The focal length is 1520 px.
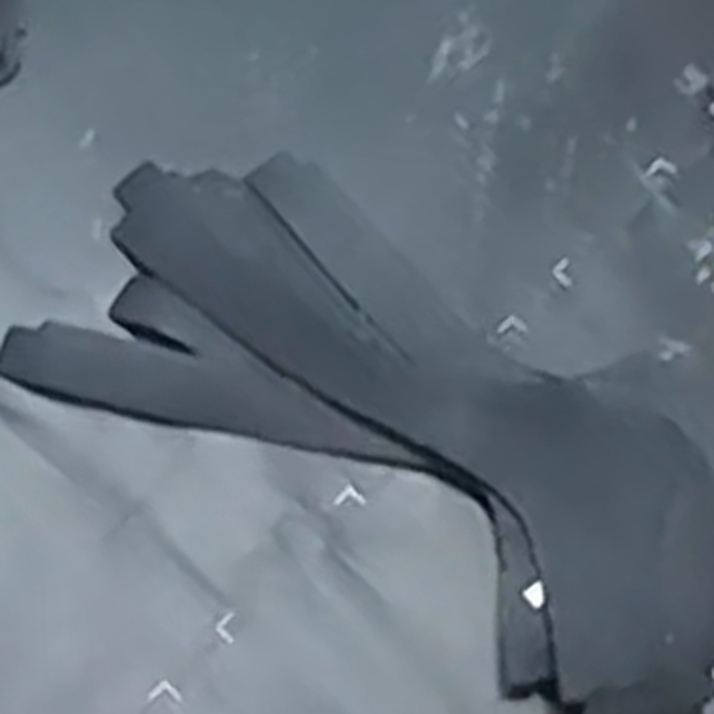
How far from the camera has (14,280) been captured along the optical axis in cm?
41.8

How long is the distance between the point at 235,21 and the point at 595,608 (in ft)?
0.699

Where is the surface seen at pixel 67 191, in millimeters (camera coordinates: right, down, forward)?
(-83, -48, 436)

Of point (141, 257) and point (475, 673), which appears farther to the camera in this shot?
point (141, 257)

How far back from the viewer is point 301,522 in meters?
0.399

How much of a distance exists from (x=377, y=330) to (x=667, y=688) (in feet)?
0.389

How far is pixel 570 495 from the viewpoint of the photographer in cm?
39.0

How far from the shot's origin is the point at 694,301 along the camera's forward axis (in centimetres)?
43.9

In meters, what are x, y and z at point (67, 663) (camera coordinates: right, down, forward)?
(-0.072, 0.076, 0.374)

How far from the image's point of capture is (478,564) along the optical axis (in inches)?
15.56

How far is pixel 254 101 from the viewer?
1.503 feet

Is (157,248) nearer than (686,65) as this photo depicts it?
Yes

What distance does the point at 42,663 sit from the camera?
37.3cm

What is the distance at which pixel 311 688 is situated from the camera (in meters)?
0.380

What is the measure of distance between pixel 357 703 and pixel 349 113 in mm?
178

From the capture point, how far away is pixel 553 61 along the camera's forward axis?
0.470 meters

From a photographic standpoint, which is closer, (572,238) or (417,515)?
(417,515)

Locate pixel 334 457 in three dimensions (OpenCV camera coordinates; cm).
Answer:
(-0.6, 2.7, 40.6)

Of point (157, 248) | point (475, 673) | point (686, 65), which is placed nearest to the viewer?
point (475, 673)

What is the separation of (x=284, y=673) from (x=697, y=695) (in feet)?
0.336

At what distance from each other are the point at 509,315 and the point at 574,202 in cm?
4.4

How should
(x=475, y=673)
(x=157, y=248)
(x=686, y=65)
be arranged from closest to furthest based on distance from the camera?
(x=475, y=673)
(x=157, y=248)
(x=686, y=65)

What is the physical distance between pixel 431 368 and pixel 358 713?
0.305ft
